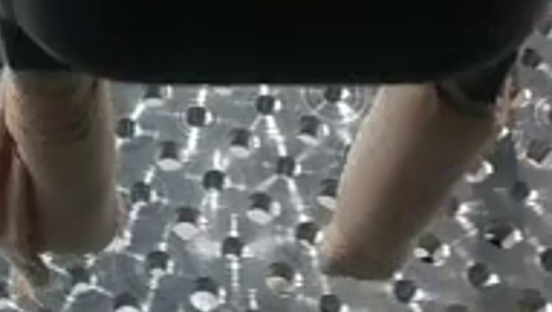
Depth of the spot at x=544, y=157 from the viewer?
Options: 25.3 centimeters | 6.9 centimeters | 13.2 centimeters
25.3 centimeters
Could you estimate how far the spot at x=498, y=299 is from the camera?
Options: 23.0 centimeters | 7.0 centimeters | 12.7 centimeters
23.0 centimeters
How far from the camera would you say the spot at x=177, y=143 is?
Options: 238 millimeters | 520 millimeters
238 millimeters
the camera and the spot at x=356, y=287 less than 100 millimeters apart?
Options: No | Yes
No
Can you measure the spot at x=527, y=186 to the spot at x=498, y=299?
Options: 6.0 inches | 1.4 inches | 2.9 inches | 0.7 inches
1.4 inches
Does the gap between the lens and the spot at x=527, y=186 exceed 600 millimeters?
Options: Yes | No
No
